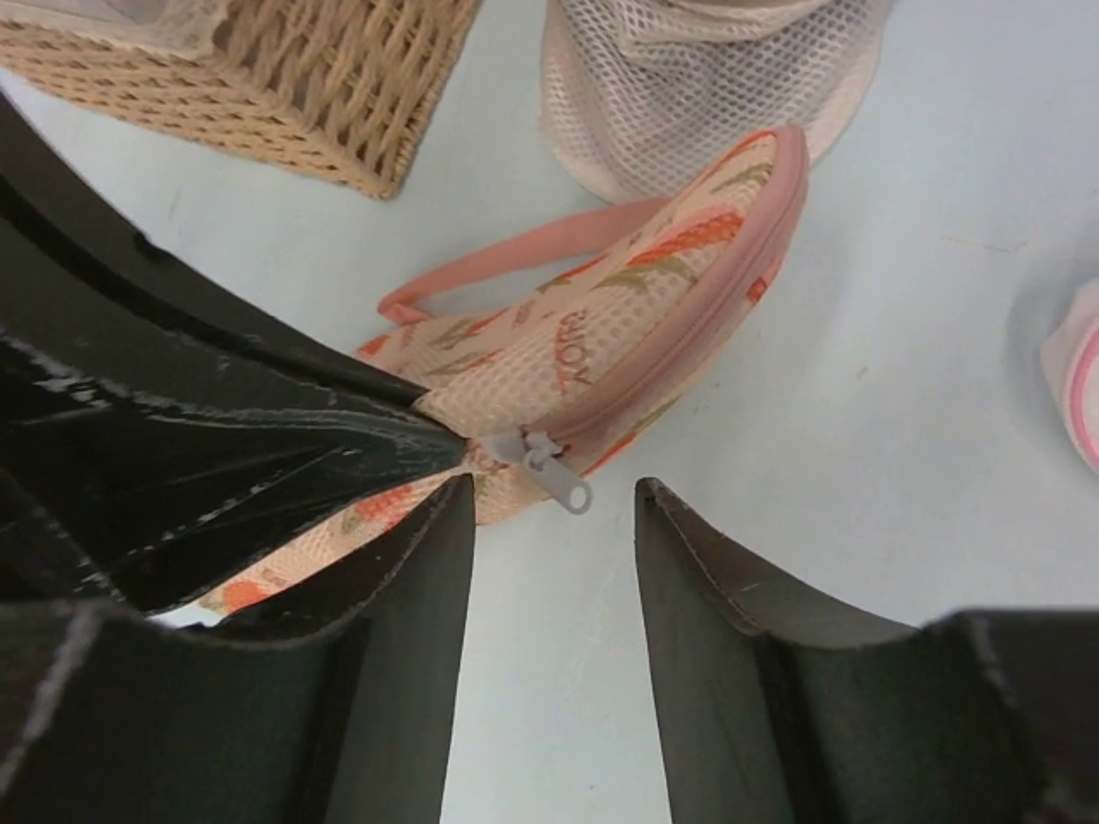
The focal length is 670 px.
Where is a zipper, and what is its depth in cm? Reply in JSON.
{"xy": [665, 356], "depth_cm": 13.9}
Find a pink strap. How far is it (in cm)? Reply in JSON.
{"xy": [586, 232], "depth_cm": 34.8}
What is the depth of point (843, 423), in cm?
29.9
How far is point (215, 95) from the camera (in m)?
0.317
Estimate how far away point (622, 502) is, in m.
0.324
